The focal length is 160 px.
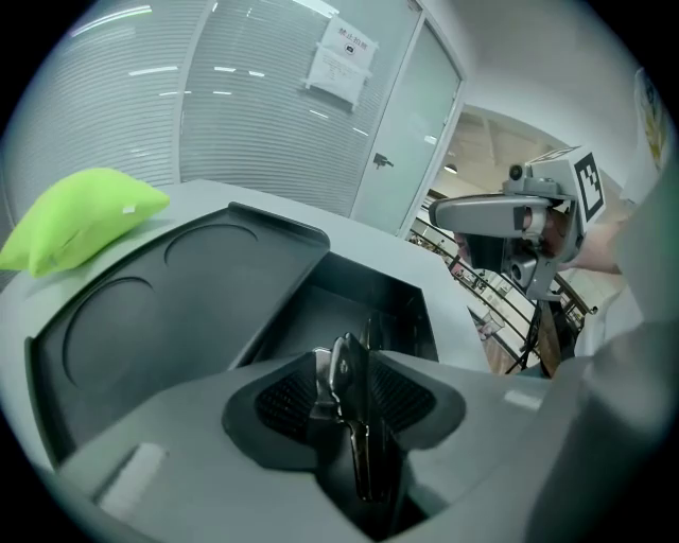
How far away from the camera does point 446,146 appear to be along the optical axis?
1272 mm

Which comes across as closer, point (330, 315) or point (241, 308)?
point (241, 308)

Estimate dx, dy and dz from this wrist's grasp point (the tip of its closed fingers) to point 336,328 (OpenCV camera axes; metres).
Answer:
(-0.013, 0.004, 0.053)

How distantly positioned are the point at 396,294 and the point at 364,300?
0.129 ft

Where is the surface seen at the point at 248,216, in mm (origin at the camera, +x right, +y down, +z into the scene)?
(-107, -66, 163)

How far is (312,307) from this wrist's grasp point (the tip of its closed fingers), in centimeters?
7.8

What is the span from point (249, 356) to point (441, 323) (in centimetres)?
24.2

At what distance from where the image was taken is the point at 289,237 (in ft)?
0.507

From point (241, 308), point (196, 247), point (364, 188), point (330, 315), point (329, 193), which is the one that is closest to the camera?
point (241, 308)

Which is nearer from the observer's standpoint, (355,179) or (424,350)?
(424,350)

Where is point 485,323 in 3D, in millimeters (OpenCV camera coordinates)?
(1419, 499, 1230)

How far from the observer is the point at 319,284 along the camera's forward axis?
195 millimetres

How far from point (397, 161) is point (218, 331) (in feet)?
4.960

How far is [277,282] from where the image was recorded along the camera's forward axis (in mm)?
106

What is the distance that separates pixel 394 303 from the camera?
0.184 metres

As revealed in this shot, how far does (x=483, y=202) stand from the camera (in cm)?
9.5

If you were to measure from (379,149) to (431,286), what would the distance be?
1120 mm

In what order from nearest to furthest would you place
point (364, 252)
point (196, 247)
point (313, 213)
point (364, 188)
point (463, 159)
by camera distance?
point (196, 247), point (364, 252), point (313, 213), point (364, 188), point (463, 159)

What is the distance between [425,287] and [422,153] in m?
1.631

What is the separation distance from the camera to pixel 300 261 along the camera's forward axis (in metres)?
0.130

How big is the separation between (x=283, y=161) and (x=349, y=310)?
0.838m

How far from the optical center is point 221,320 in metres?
0.073

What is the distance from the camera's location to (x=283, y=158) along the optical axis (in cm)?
66.9

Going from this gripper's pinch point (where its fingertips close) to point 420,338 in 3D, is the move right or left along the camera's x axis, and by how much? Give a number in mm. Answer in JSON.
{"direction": "right", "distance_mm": 64}

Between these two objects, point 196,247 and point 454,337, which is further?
point 454,337

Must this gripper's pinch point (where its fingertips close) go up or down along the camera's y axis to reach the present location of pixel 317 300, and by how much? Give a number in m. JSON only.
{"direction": "up", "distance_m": 0.022}

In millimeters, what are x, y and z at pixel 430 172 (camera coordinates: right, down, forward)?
(946, -1092, 1419)
